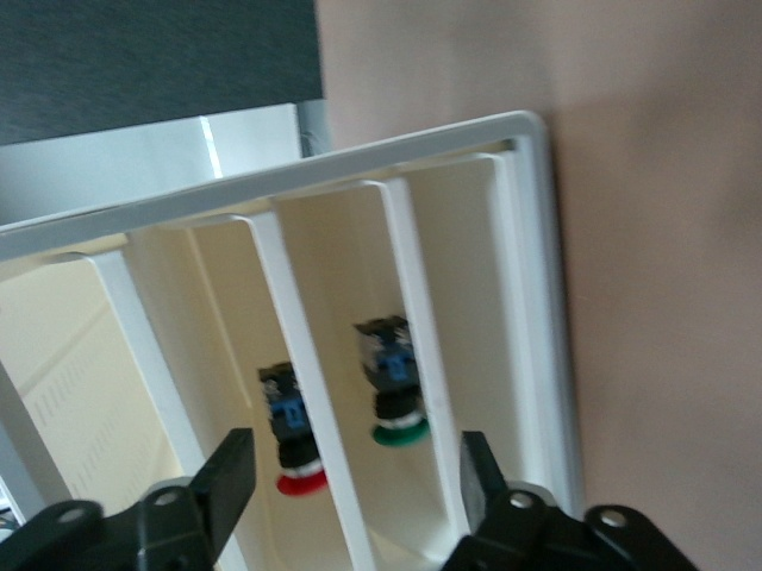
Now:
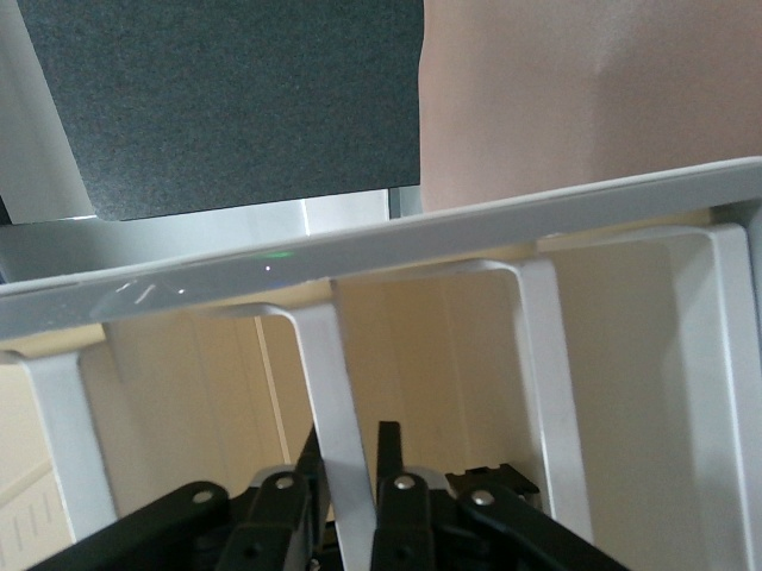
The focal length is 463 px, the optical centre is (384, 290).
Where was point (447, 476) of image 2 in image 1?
[357, 326]
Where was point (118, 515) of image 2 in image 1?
[158, 343]
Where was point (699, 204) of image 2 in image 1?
[486, 140]
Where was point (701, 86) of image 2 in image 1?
[503, 55]
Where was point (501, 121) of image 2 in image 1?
[388, 59]
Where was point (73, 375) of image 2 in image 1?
[121, 263]
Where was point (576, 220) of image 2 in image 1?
[414, 154]
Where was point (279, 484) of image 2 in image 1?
on the gripper
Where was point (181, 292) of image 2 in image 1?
[183, 208]
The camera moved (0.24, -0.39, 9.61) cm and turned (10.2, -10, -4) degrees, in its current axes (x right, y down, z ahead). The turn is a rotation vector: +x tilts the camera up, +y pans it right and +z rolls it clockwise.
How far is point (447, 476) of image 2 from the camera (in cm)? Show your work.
Match in image 1: (357, 326)
Lens distortion: small
With the camera's turn undone = (357, 326) rotated by (-10.2, 10, 4) degrees = (433, 412)
Disparity in y = 412 - 476 = -64 px
Pixels from centre = 412 - 290 = 122 px
Depth = (focal length * move down - pixels from centre * move ahead) / disparity = (463 * (-0.39) - 122 * 9.61) / (-64) = (-180.57 - 1172.42) / (-64) = -1352.99 / (-64) = 21.1 cm
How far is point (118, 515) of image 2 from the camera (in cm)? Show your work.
Match in image 1: (158, 343)
Lens distortion: small
With the camera's turn undone = (158, 343) rotated by (-10.2, 10, 4) degrees = (240, 410)
Disparity in x = 240 - 118 = 122 px
Pixels from centre = 240 - 384 = -144 px
Depth = (focal length * move right - pixels from centre * move ahead) / disparity = (463 * 0.24 - (-144) * 9.61) / 122 = (111.12 - (-1383.84)) / 122 = 1494.96 / 122 = 12.3 cm
